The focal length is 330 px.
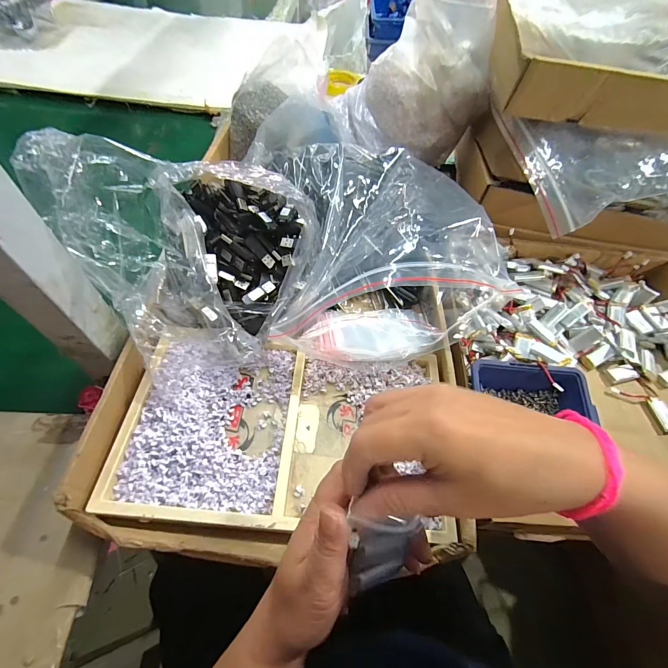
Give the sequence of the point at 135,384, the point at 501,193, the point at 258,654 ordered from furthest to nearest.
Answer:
the point at 501,193, the point at 135,384, the point at 258,654

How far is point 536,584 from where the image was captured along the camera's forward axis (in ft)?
3.27

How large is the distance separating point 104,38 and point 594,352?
1382 millimetres

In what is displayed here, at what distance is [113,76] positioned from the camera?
0.78 m

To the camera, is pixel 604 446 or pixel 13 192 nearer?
pixel 604 446

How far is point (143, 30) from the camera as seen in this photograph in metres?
0.96

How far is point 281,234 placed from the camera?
0.40m

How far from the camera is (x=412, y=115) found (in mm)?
502

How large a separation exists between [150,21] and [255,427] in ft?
4.27

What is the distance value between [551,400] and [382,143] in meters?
0.45

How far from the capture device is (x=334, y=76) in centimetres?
95.2

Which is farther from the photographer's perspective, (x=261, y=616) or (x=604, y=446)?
(x=261, y=616)

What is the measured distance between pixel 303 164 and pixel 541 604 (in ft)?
4.34

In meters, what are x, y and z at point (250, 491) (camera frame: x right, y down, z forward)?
(-0.079, 0.149, 0.314)

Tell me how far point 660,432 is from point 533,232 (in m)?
0.29

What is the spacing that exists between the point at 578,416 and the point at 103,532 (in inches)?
13.81

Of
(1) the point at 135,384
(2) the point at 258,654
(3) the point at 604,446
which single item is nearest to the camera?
(3) the point at 604,446

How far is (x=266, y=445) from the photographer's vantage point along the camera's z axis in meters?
0.34

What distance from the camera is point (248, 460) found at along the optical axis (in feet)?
1.09

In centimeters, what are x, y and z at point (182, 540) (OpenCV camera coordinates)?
(-12.7, 17.2, 27.8)

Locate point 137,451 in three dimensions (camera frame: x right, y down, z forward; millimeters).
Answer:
(-188, 112, 317)

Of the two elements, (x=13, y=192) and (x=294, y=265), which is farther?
(x=294, y=265)

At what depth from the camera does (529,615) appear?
1007 millimetres
